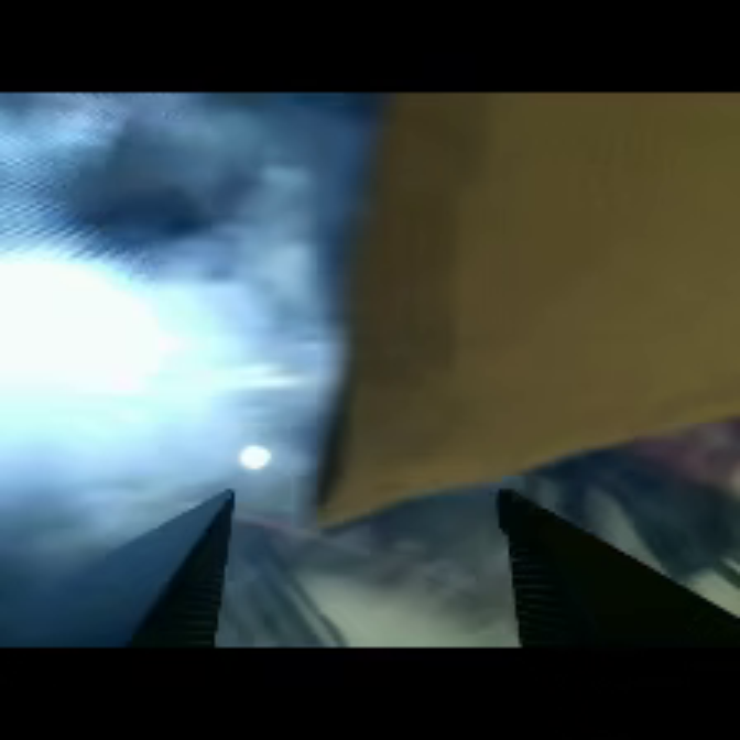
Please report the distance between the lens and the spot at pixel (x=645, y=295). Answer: 22.1 centimetres
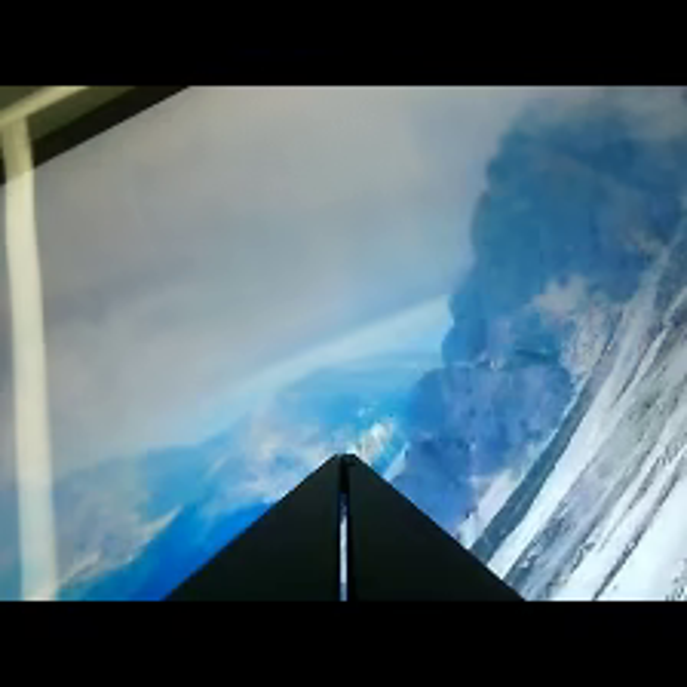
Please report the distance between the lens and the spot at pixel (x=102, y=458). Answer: 64.5 centimetres
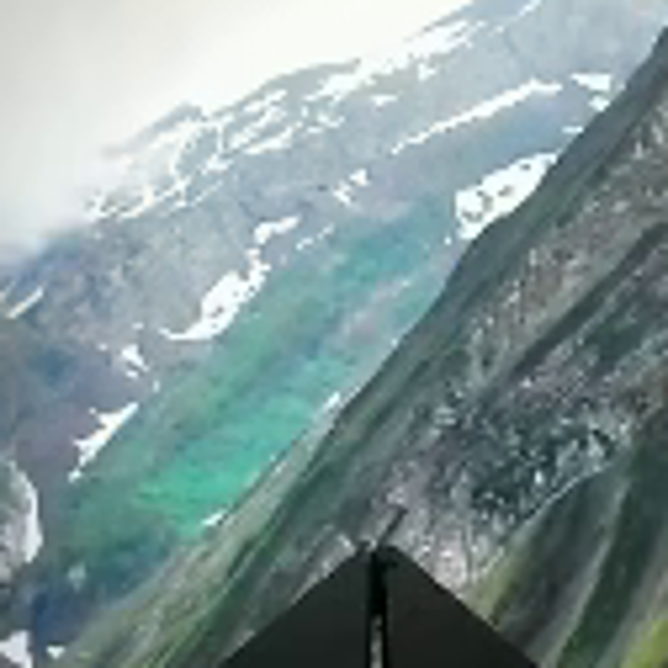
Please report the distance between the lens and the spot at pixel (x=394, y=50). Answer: 67.3 centimetres
